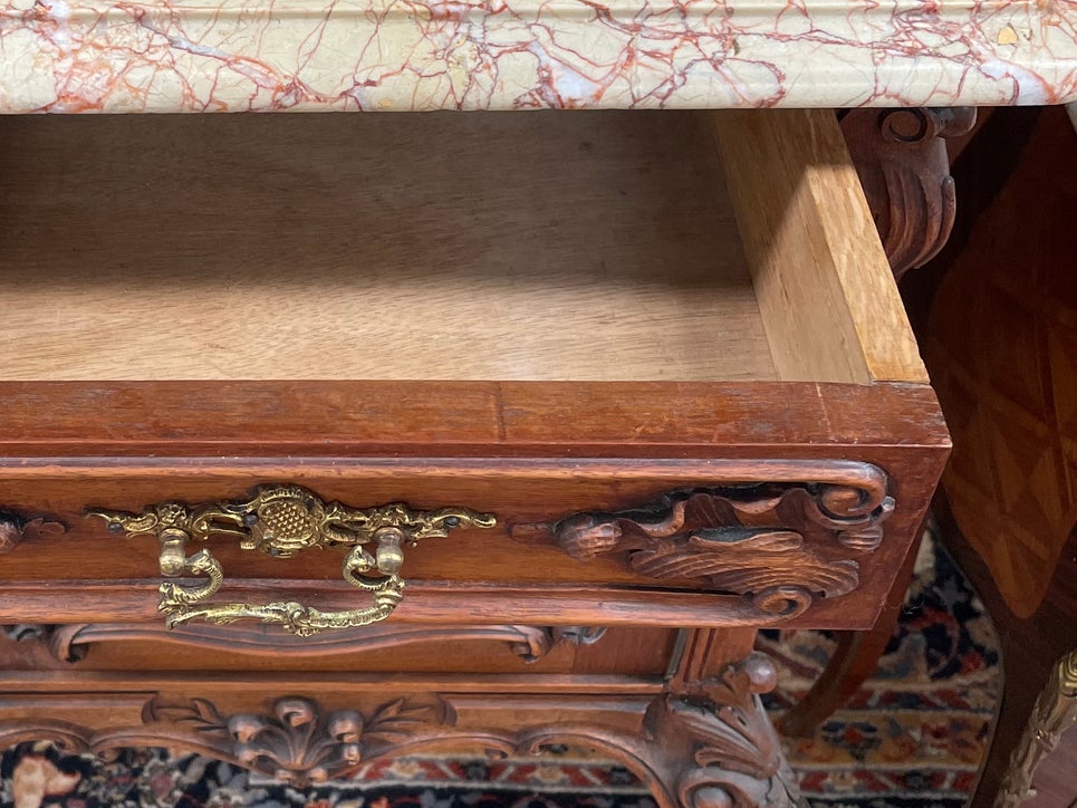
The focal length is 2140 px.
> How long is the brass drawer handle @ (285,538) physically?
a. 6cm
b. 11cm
b. 11cm
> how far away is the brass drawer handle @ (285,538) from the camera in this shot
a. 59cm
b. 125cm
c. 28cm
a. 59cm
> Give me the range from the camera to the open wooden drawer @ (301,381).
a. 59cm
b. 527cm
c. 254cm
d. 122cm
a. 59cm
